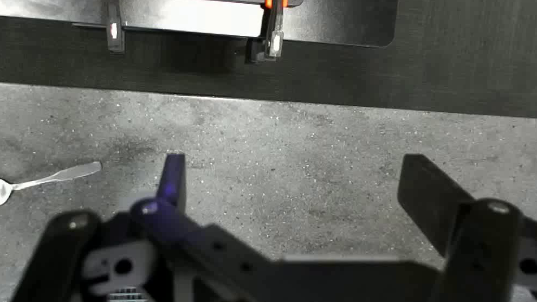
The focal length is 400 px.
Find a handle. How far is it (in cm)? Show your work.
Position in the image: (77, 171)
Edges: (12, 188), (101, 165)
Size in pixels = sqrt((101 - 12)^2 + (188 - 165)^2) = 92 px
True size ≈ 11.2 cm
Distance from the camera = focal length * true size / size in pixels = 400 * 11.2 / 92 = 48.7 cm
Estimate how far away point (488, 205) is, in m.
0.12
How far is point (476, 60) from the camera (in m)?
1.52
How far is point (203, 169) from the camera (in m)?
0.57
